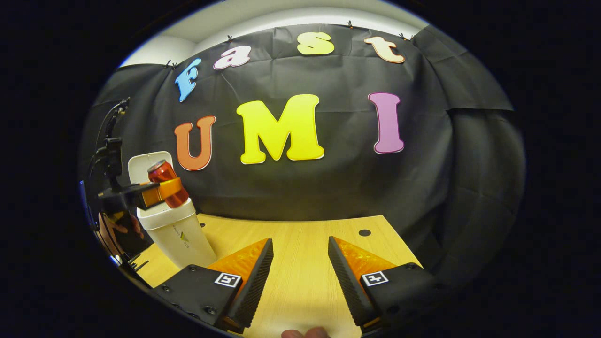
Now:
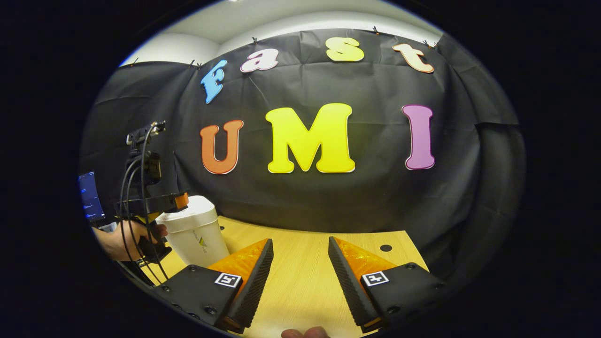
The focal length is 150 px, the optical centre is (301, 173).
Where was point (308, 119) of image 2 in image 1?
[277, 110]
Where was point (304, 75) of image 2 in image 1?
[274, 69]
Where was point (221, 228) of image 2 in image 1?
[202, 225]
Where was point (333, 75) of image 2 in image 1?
[302, 68]
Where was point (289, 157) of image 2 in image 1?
[261, 148]
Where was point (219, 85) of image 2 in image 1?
[193, 83]
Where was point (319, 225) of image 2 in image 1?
[295, 214]
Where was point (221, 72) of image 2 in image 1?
[195, 70]
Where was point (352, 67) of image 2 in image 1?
[321, 60]
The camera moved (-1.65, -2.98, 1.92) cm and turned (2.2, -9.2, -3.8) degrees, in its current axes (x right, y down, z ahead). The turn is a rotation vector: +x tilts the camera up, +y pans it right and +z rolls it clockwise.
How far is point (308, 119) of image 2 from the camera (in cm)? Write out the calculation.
Match in image 1: (277, 110)
Lens distortion: too large to triangulate
Depth by eye ≈ 56.5 cm
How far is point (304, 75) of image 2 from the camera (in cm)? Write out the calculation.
Match in image 1: (274, 69)
Lens distortion: too large to triangulate
Depth by eye ≈ 54.5 cm
